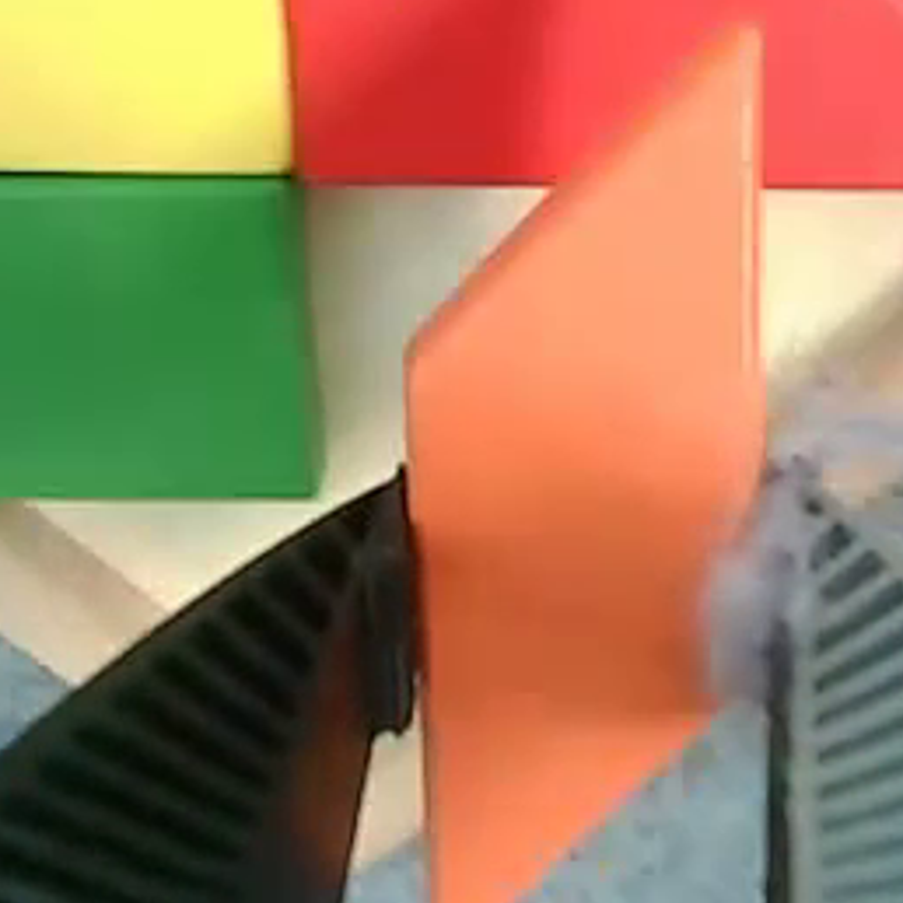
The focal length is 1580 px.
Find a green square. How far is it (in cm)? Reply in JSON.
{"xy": [110, 341], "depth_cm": 15.0}
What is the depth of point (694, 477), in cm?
11.4
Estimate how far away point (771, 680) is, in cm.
10.7
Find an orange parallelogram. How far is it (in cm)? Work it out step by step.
Location: (589, 477)
Edge pixels: (408, 493), (755, 490)
Span in the image = √((755 − 408)² + (493 − 490)²) = 347 px
Real span ≈ 2.5 cm
Depth = focal length × real span ÷ span in the image = 1580 × 2.5 ÷ 347 = 11.4 cm
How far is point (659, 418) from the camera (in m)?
0.113
